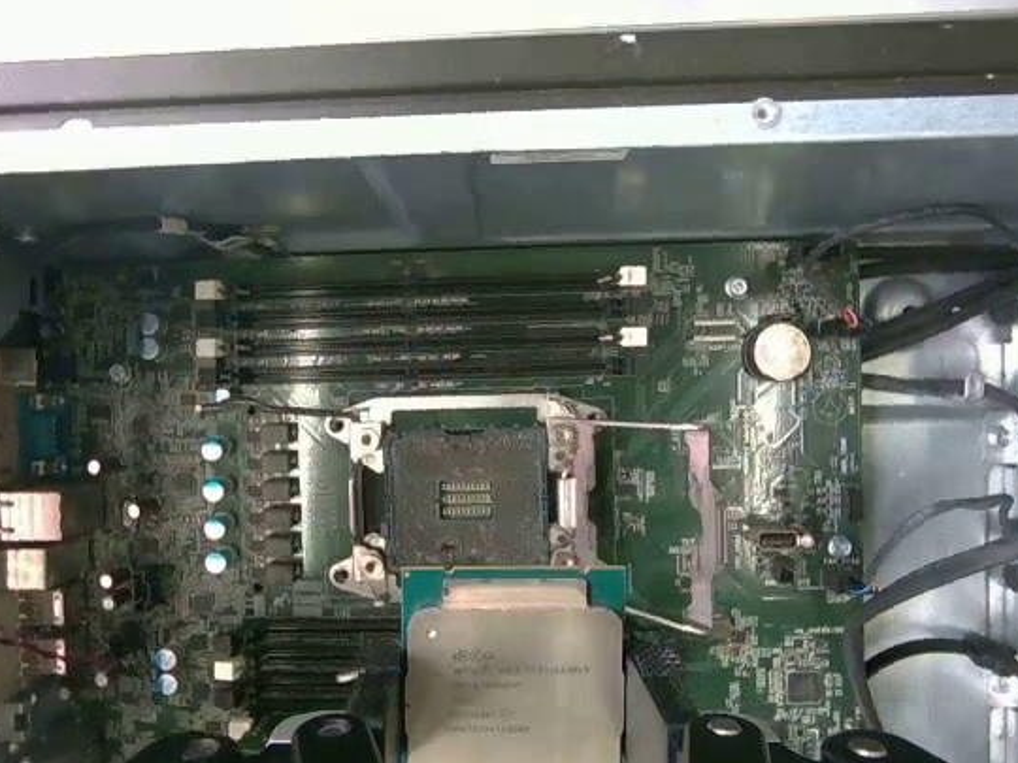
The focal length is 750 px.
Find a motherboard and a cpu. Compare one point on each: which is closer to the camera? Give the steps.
Motherboard: pixel (134, 470), depth ~ 28.4 cm
Cpu: pixel (513, 696), depth ~ 15.1 cm
Depths: 15.1 < 28.4
Answer: cpu
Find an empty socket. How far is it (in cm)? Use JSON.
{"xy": [468, 498], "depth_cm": 27.6}
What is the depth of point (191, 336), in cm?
28.2
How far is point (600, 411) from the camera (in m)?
0.274
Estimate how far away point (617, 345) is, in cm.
26.7
